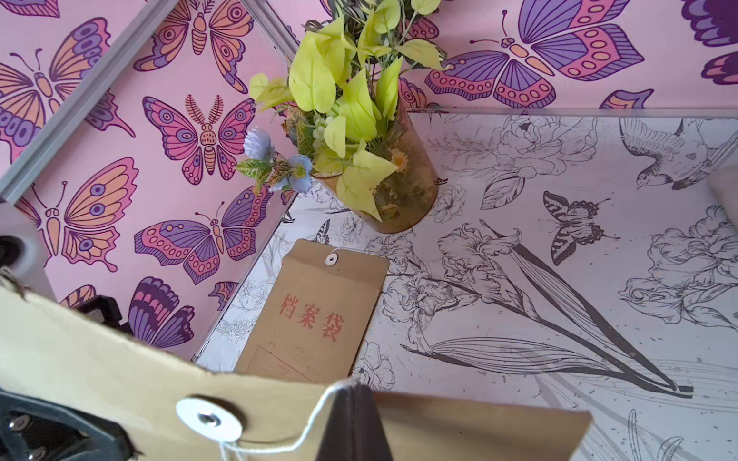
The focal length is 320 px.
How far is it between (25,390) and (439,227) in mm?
444

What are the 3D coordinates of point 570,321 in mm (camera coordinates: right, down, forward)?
(212, 89, 354)

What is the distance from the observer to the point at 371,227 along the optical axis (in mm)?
560

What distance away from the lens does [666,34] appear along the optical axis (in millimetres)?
354

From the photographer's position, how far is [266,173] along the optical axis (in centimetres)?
40.3

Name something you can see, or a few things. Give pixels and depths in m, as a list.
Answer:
- plant (349, 106): 0.409 m

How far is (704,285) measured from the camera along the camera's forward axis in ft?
1.032

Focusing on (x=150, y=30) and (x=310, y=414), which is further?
(x=150, y=30)

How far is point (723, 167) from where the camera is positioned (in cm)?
34.4

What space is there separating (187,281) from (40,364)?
604 mm

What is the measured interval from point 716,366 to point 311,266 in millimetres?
505

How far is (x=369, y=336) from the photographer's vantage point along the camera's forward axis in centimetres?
46.8

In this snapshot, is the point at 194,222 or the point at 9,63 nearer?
the point at 9,63

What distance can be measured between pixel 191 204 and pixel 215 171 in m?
0.079

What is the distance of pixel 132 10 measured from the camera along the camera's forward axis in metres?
0.501

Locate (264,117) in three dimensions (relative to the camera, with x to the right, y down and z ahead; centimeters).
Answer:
(-23.7, -23.7, 70.6)

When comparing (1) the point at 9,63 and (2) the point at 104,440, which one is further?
(1) the point at 9,63

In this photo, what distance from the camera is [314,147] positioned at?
435 millimetres
